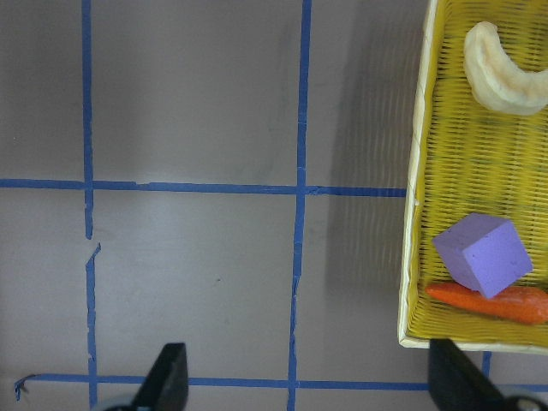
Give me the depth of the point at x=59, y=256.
46.8 cm
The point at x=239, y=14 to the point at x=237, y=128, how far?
12.3 cm
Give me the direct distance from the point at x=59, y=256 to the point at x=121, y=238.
7.7 cm
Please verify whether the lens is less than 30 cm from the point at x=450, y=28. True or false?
false
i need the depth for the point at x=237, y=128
44.8 cm
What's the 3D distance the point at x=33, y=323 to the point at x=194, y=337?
19.6 cm
